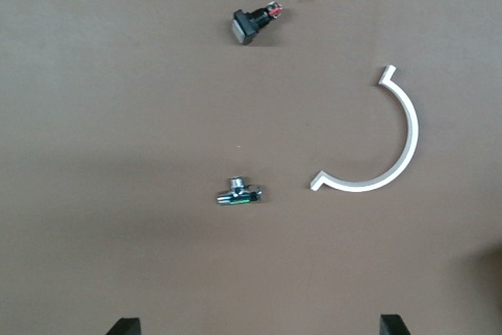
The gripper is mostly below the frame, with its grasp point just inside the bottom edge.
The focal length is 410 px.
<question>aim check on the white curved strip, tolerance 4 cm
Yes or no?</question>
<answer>no</answer>
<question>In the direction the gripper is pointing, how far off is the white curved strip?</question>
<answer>about 39.3 cm</answer>
